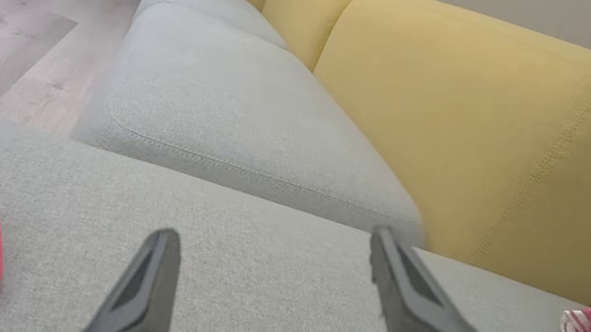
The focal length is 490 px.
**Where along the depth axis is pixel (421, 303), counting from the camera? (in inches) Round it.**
That's 3 inches.

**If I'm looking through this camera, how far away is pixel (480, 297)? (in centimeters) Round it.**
Pixel (480, 297) sits about 50 centimeters away.

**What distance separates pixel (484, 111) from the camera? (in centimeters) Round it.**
Its depth is about 85 centimeters.

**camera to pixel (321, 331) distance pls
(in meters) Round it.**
Its depth is about 0.33 meters.

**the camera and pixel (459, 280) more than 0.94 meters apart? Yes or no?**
no

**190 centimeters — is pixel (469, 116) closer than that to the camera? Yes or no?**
yes

